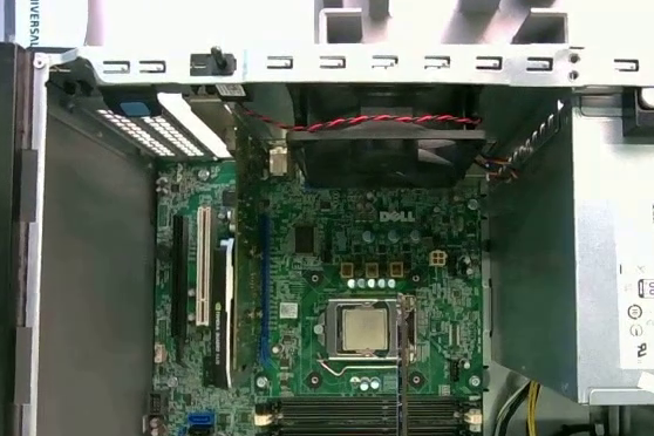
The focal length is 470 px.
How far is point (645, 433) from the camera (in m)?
0.317
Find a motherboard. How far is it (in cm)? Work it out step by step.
Pixel: (313, 306)
Endpoints: (156, 314), (482, 314)
Size in pixels = 482 - 156 = 326 px
Real size ~ 24.1 cm
Distance = focal length * real size / size in pixels = 470 * 24.1 / 326 = 34.7 cm
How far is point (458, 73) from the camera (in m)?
0.194
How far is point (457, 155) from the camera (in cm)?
25.4
